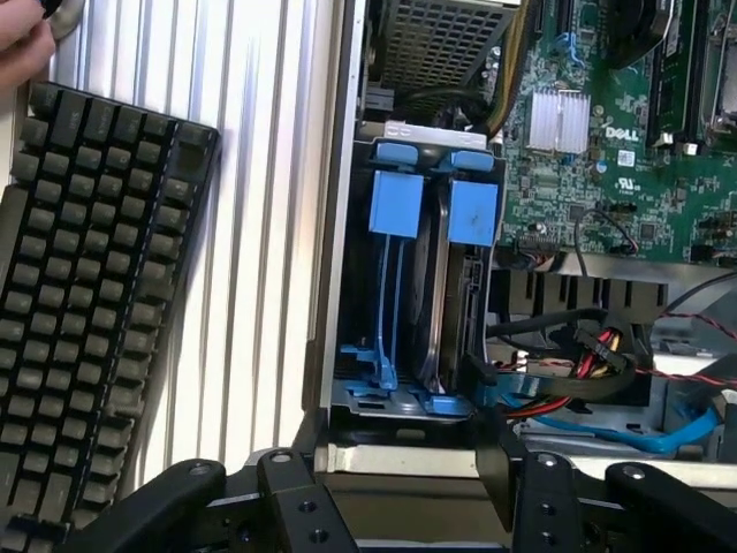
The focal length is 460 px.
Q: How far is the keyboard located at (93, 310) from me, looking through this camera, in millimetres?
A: 308
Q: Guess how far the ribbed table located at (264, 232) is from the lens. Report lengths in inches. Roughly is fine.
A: 14
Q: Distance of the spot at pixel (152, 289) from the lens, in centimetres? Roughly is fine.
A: 31
